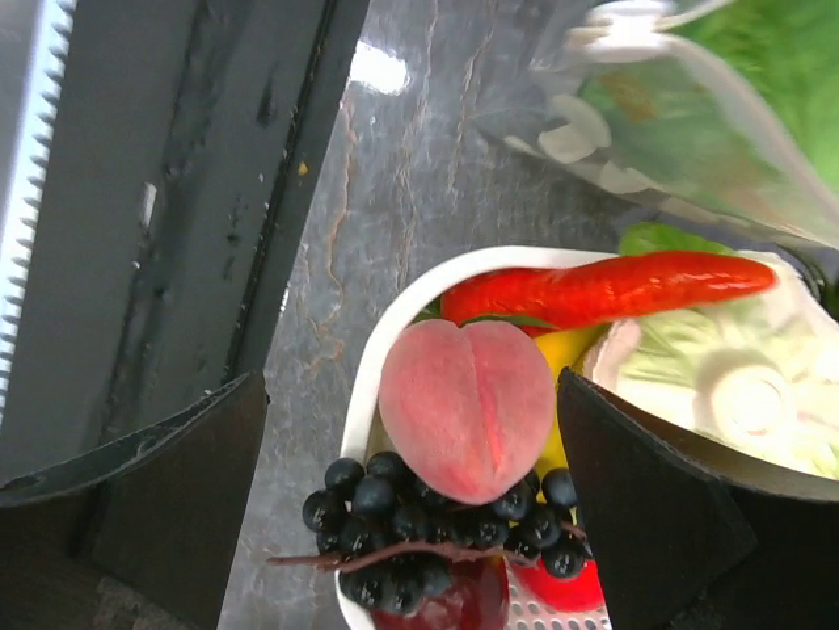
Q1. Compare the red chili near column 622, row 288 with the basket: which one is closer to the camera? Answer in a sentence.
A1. Between the red chili near column 622, row 288 and the basket, the one more in the foreground is the red chili.

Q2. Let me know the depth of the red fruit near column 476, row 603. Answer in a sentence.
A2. From where the picture was taken, the red fruit near column 476, row 603 is about 24.4 cm away.

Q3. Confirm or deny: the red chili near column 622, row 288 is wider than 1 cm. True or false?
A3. True

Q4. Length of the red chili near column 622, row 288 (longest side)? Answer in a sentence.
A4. The physical length of the red chili near column 622, row 288 comes to roughly 13.4 cm.

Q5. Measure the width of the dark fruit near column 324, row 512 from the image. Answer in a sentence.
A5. Edge to edge, the dark fruit near column 324, row 512 spans 1.8 cm.

